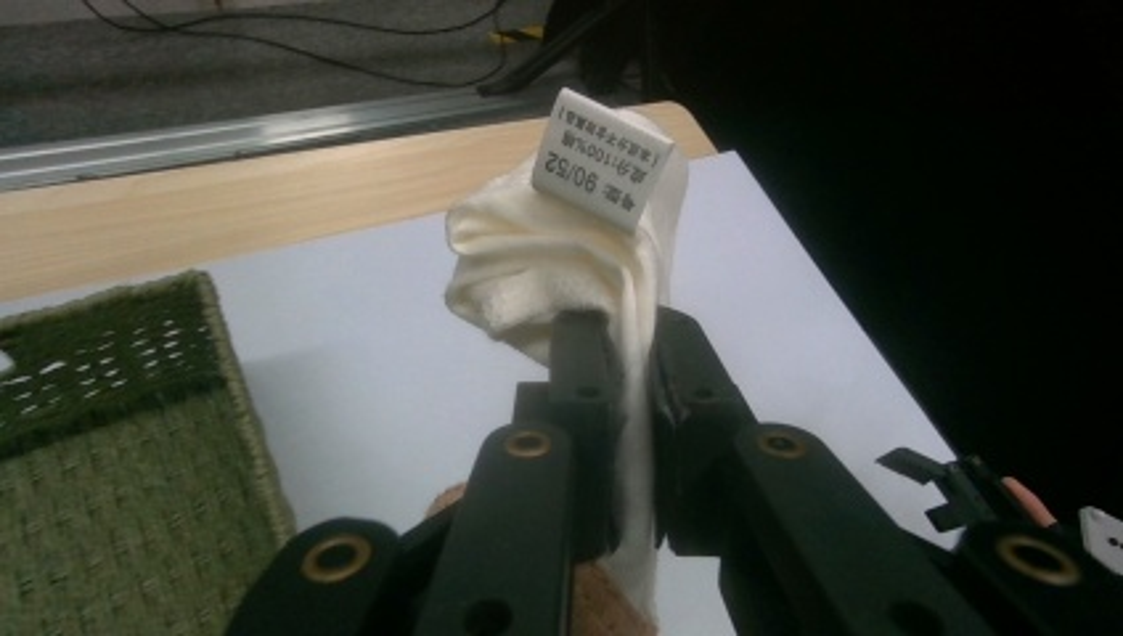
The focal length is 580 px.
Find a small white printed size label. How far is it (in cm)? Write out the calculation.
Position in the image: (602, 157)
Edge pixels: (577, 204), (618, 115)
Apparent size = sqrt((618 - 577)^2 + (204 - 115)^2) = 98 px
Physical size: about 1.8 cm
Depth = focal length * physical size / apparent size = 580 * 1.8 / 98 = 10.7 cm
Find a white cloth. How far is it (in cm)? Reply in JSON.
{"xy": [552, 261], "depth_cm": 11.0}
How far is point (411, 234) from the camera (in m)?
0.470
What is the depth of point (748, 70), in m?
1.241
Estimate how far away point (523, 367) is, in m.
0.451
